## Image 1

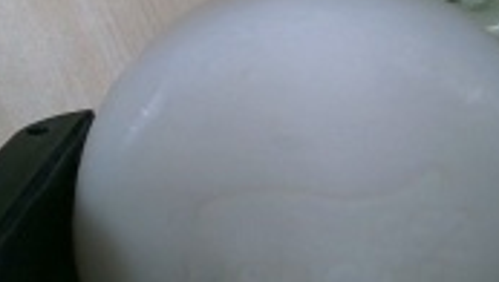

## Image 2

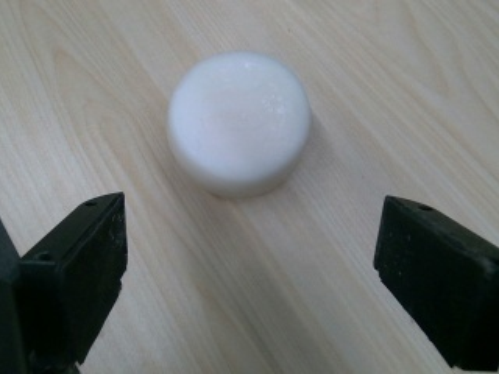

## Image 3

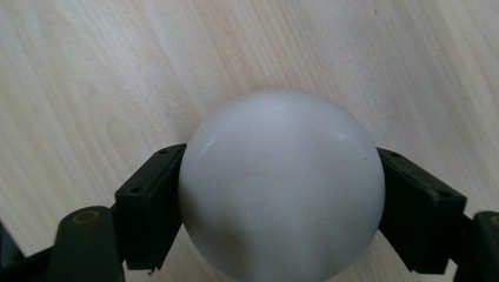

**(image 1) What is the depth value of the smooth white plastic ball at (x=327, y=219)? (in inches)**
I'd estimate 2.7 inches.

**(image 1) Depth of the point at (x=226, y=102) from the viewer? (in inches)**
That's 2.7 inches.

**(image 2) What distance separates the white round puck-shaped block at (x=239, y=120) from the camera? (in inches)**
It's roughly 5.7 inches from the lens.

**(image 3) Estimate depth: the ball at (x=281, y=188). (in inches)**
The camera is 2.7 inches from the ball at (x=281, y=188).

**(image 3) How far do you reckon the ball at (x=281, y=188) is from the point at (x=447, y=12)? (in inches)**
It's about 4.0 inches.

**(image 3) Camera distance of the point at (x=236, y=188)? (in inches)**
Maybe 2.8 inches.

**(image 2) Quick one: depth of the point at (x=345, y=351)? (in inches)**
It's 6.5 inches away.

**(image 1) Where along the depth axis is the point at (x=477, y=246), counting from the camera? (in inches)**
About 2.8 inches from the camera.

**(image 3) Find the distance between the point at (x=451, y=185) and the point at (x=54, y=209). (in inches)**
7.1 inches

